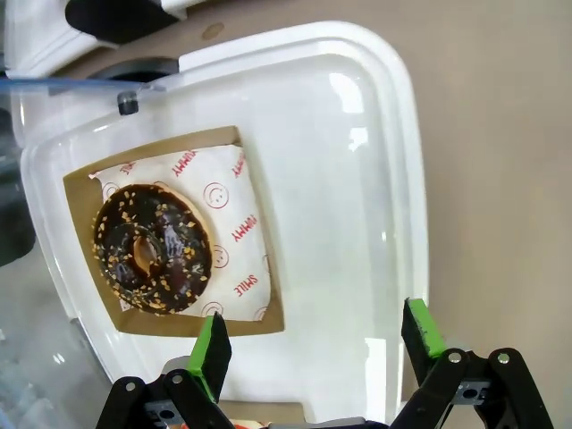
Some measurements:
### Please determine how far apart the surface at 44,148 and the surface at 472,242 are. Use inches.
I'd say 13.3 inches.

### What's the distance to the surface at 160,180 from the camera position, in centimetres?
Roughly 20.6 centimetres.

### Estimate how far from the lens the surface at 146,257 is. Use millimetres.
Estimated at 210 millimetres.

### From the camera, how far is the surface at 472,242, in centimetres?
It's about 19.9 centimetres away.

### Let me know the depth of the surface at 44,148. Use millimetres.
It's about 212 millimetres away.

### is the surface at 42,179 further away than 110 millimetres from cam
Yes.

